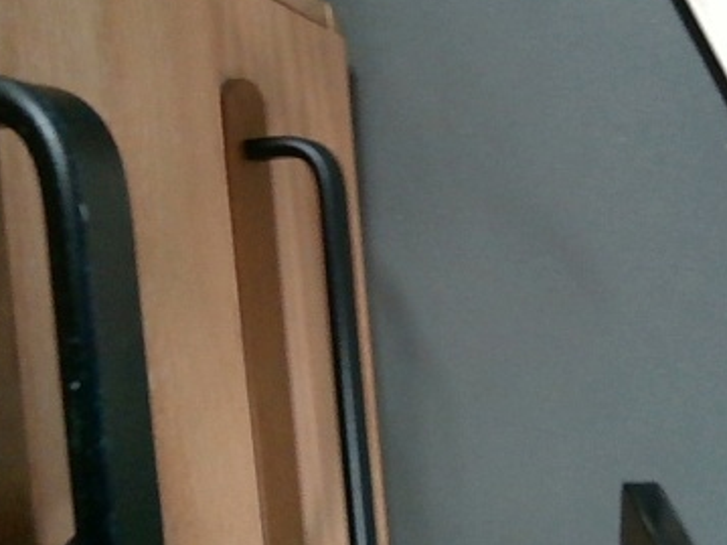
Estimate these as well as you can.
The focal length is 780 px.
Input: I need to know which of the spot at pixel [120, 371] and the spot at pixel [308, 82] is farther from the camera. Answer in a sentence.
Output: Comparing how far the spot at pixel [120, 371] and the spot at pixel [308, 82] are from the camera, the farther is the spot at pixel [308, 82].
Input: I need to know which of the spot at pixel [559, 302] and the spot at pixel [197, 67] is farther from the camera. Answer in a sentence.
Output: Comparing how far the spot at pixel [559, 302] and the spot at pixel [197, 67] are from the camera, the farther is the spot at pixel [559, 302].
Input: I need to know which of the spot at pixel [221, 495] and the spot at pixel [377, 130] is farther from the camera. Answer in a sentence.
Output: Comparing how far the spot at pixel [221, 495] and the spot at pixel [377, 130] are from the camera, the farther is the spot at pixel [377, 130].
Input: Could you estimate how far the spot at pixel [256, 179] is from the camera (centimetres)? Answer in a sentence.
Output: From the viewpoint of this photo, the spot at pixel [256, 179] is 27.2cm away.
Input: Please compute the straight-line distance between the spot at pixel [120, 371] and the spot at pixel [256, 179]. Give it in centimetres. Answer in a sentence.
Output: The spot at pixel [120, 371] and the spot at pixel [256, 179] sit about 15.2cm from each other.
